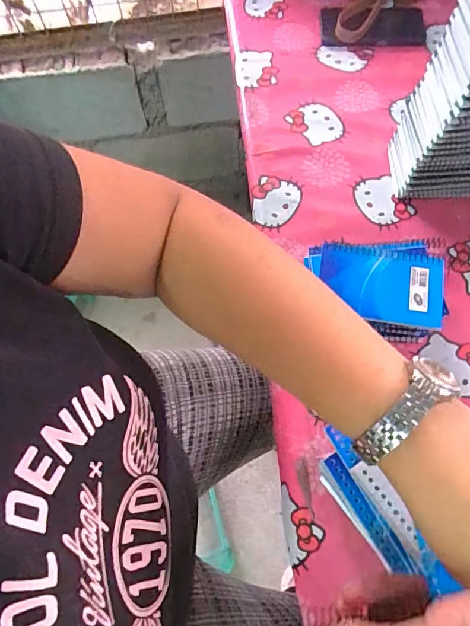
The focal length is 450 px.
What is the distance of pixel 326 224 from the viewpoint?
2.004 feet

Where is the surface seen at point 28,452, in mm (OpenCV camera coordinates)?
(-100, 68, 218)

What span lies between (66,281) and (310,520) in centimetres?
37.5

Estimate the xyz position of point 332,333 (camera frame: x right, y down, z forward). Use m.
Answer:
(0.054, 0.011, 0.249)

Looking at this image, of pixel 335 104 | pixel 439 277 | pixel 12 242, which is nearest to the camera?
pixel 12 242

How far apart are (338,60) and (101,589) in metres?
0.756

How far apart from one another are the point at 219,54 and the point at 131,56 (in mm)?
195

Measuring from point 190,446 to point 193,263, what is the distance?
1.080 ft

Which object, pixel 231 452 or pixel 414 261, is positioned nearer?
pixel 414 261

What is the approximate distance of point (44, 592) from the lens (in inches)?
8.06

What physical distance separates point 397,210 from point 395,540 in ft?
1.441

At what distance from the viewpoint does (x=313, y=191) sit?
0.631 metres

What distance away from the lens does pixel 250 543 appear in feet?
3.613

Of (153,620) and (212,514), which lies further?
(212,514)

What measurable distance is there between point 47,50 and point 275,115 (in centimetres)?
58.9

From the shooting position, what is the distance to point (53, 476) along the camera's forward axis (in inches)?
8.94

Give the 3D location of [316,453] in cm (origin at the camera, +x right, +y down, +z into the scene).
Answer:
(9.2, 15.9, 50.8)

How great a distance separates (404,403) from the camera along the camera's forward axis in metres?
0.225

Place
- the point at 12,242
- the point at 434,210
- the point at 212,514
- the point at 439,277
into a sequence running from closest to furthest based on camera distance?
the point at 12,242 → the point at 439,277 → the point at 434,210 → the point at 212,514

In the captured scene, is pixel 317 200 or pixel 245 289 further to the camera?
pixel 317 200

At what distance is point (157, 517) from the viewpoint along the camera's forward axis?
28.0 centimetres

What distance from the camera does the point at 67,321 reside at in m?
0.257

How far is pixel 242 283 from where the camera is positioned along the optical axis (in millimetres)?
270
